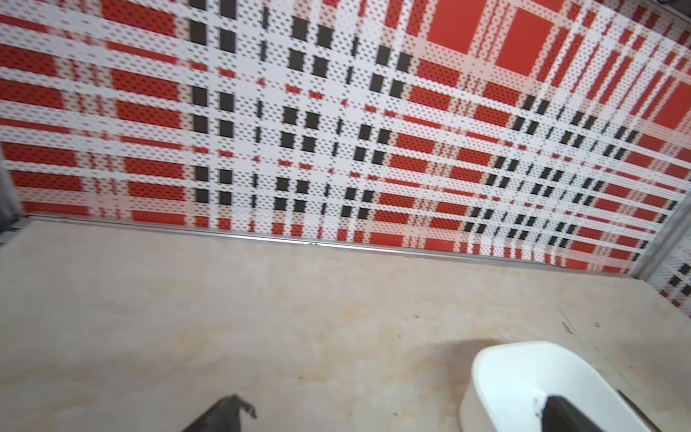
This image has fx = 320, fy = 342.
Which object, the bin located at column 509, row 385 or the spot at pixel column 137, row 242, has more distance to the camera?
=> spot at pixel column 137, row 242
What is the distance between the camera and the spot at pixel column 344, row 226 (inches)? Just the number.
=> 22.4
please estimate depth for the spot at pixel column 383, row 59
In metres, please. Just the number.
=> 0.452
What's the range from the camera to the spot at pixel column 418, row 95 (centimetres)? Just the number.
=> 47.9
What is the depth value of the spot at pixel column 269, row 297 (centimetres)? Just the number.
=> 41.8
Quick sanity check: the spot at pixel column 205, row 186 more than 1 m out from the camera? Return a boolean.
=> False
